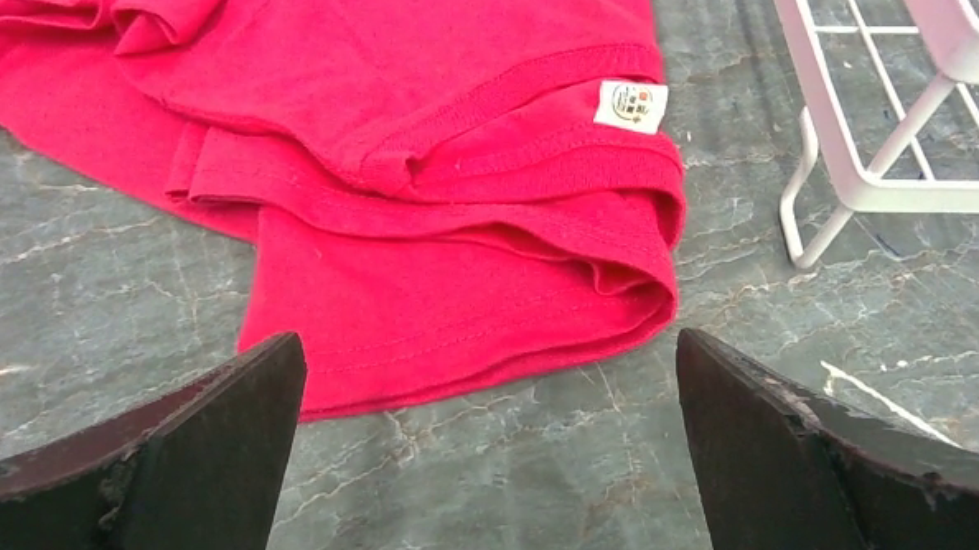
Q: Determine if the end effector, advanced 80 millimetres along its pointing direction, would still be short of the dish rack seen at x=961, y=25.
[A] Yes [B] No
A: B
Q: Which way is the dish rack seen at x=961, y=25 from the fingertips, left or right, and how far?
[A] left by 111 millimetres [B] right by 111 millimetres
A: B
